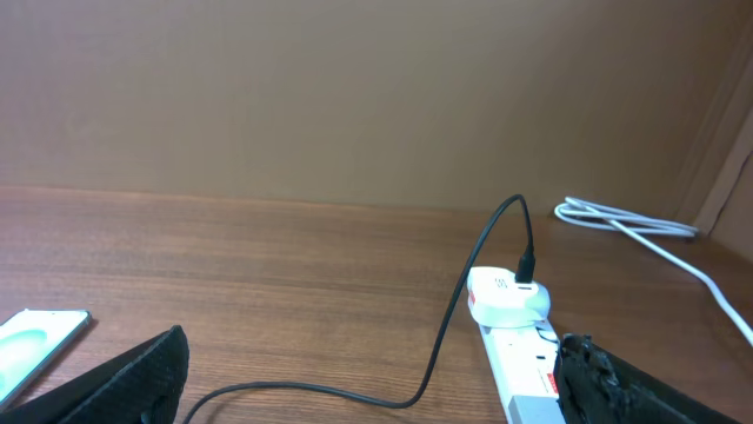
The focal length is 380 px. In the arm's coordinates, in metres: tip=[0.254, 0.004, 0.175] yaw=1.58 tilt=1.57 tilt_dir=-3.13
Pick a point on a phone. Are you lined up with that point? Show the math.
Phone: pixel (38, 331)
Where the gripper would land, going straight down: below the image
Error right in the image ≈ -0.286 m
Error up in the image ≈ 0.184 m
Image right, in the arm's axes = (cos(yaw), sin(yaw)) = (cos(1.58), sin(1.58)) = (-0.009, 1.000)
Image up, in the arm's axes = (-sin(yaw), cos(yaw)) = (-1.000, -0.009)
Move = error right · image right + error up · image up = -0.286 · (-0.009, 1.000) + 0.184 · (-1.000, -0.009) = (-0.181, -0.288) m
Goal = tip + move = (0.254, 0.004) + (-0.181, -0.288) = (0.073, -0.284) m
Length of the move = √((-0.181)² + (-0.288)²) = 0.340 m
Lined up (within 0.02 m)? 0.340 ≥ 0.02, so no
